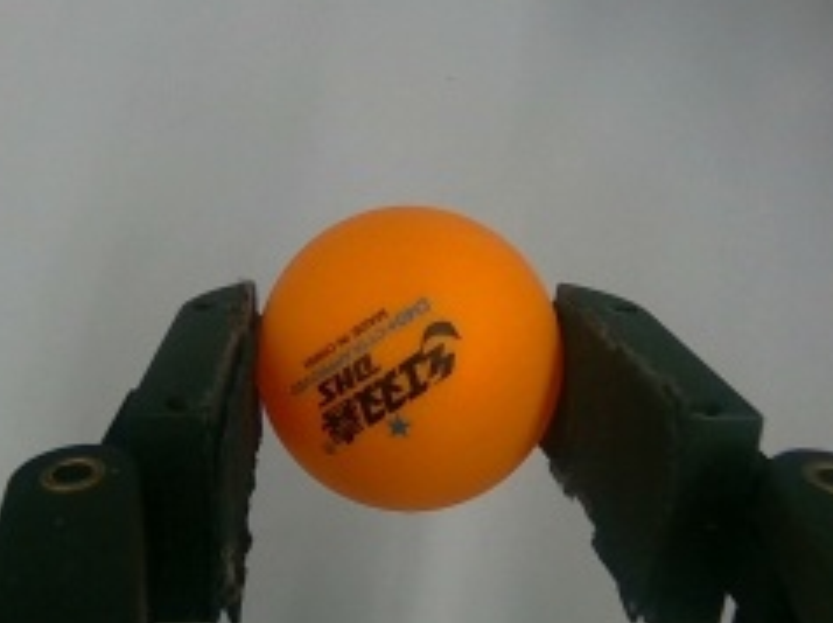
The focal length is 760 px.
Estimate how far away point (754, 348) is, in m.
0.194
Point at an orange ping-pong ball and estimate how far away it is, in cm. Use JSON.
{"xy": [407, 358], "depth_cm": 7.6}
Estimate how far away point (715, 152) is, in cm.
21.7
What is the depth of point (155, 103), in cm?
25.1
